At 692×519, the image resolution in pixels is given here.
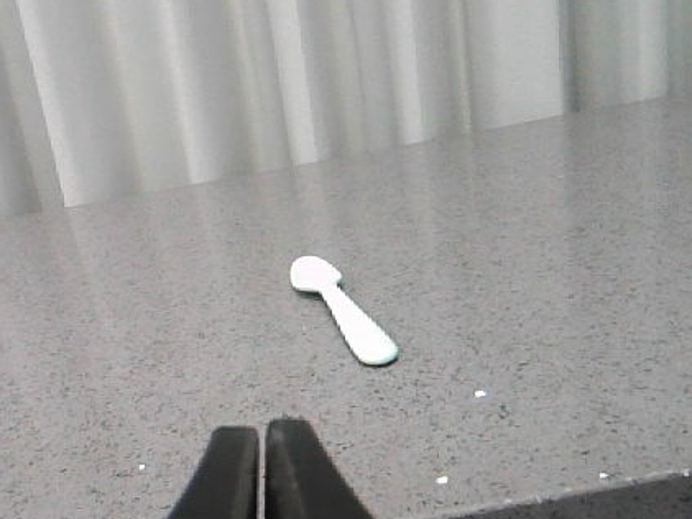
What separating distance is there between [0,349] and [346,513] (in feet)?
1.639

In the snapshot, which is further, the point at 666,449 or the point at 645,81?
the point at 645,81

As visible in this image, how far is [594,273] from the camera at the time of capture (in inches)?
20.50

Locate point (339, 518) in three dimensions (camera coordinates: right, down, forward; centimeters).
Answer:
(-0.1, 2.8, 8.9)

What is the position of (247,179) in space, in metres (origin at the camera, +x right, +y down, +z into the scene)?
(-0.109, -0.088, 0.901)

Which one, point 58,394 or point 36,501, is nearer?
point 36,501

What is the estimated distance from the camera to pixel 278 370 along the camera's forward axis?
449 mm

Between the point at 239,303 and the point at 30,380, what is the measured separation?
146 mm

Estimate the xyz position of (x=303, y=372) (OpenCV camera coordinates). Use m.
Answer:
(-0.023, 0.062, 0.443)

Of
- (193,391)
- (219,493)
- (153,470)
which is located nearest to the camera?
(219,493)

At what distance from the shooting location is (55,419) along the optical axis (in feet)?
1.405

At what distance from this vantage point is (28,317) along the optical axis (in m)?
0.581

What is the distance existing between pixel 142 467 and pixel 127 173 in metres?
0.625

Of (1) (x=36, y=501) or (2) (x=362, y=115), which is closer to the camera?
(1) (x=36, y=501)

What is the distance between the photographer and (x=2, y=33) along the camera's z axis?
0.885 meters

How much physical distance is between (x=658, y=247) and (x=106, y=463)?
0.369 meters

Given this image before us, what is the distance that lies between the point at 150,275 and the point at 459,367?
298 mm

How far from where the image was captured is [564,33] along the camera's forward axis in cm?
95.2

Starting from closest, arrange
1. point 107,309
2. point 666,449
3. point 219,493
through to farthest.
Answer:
point 219,493 < point 666,449 < point 107,309

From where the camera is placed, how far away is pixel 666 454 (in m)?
0.340

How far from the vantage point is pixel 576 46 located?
38.65 inches

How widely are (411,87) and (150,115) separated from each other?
30.0cm

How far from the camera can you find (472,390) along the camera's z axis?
40.5 centimetres
